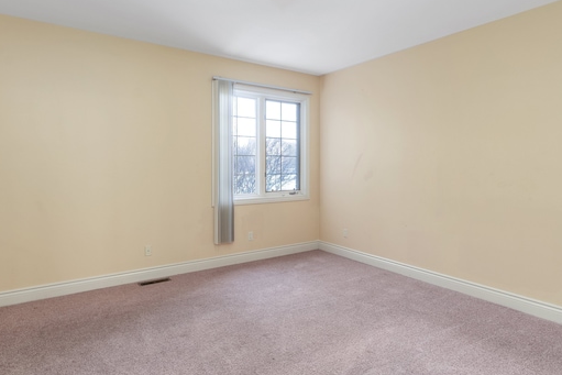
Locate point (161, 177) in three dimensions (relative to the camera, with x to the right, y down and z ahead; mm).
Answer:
(-1362, -119, 4066)

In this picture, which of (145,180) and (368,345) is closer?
(368,345)

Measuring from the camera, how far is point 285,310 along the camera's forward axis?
3.11m

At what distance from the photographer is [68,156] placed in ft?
11.7

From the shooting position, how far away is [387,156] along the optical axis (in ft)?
13.7

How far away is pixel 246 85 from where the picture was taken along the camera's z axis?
4.55m

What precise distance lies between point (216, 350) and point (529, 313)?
2.62m

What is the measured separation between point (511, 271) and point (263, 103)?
3460mm

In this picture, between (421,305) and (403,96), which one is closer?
(421,305)

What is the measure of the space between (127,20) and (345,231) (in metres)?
3.58

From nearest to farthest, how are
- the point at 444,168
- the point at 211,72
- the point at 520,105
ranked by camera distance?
the point at 520,105, the point at 444,168, the point at 211,72

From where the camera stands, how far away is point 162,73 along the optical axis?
400cm

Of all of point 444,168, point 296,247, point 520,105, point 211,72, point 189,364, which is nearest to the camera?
point 189,364

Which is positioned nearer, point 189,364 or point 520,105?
point 189,364

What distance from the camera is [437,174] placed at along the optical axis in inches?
144

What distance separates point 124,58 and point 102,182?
1333 mm

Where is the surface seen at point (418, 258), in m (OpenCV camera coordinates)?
(1.56, 0.81, 3.88)

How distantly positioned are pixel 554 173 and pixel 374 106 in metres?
2.12

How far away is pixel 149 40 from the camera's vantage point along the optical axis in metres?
3.81

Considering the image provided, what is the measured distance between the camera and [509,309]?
303cm

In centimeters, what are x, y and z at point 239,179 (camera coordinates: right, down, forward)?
(-55, -11, 470)

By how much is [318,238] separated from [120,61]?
3.50 meters

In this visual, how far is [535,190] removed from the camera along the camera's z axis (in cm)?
288
